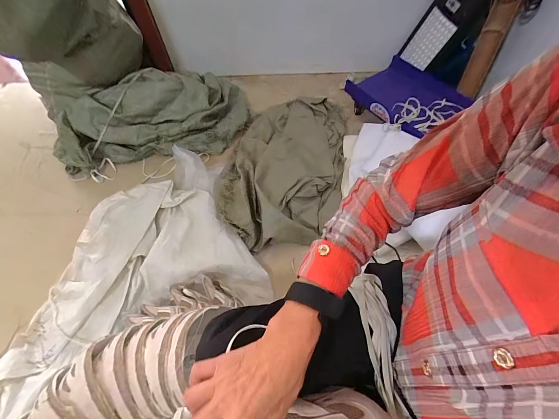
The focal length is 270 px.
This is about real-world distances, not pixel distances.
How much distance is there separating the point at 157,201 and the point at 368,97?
98.0cm

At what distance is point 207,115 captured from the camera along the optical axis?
1.05 metres

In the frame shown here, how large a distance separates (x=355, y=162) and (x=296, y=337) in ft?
2.85

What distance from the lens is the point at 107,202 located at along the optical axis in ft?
2.93

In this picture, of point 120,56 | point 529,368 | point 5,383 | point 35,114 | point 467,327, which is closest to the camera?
point 529,368

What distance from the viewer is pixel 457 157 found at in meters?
0.23

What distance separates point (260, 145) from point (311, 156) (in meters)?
0.20

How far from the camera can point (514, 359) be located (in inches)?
7.07

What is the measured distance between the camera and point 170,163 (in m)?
1.03

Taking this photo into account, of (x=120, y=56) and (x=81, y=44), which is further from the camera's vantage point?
(x=120, y=56)

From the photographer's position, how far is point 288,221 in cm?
80.1

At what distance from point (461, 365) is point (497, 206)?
12.3cm

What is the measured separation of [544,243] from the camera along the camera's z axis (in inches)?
6.56

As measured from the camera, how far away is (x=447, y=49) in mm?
1138

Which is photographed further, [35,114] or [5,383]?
[35,114]

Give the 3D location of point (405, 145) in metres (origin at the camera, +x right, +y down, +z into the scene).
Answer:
(0.474, -0.241, 1.031)

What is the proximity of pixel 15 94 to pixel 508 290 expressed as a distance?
6.026 feet

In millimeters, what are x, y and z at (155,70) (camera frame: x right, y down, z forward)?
(-478, -532, 1050)

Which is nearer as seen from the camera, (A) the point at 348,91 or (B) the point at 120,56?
(B) the point at 120,56

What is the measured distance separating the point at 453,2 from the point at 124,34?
1.30 m

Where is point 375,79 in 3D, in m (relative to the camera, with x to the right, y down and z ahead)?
(0.427, -0.575, 1.215)

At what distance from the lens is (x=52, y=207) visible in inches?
38.56

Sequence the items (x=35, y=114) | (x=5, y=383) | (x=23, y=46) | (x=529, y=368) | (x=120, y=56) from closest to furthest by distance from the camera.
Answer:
1. (x=529, y=368)
2. (x=5, y=383)
3. (x=23, y=46)
4. (x=120, y=56)
5. (x=35, y=114)
